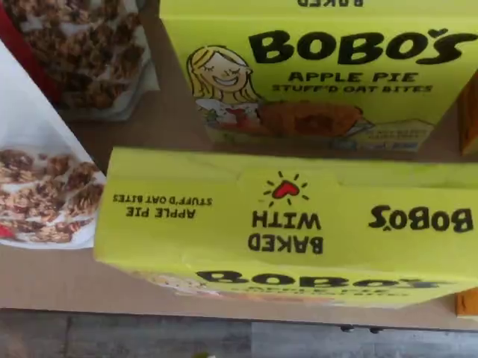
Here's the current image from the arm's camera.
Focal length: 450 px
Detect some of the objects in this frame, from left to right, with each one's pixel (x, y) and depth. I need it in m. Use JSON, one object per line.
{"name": "white granola bag", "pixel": [51, 189], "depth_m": 0.256}
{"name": "white granola bag", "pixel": [96, 53], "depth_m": 0.292}
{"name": "yellow-green snack box", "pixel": [361, 233], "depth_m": 0.172}
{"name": "yellow-green snack box", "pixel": [377, 74], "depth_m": 0.239}

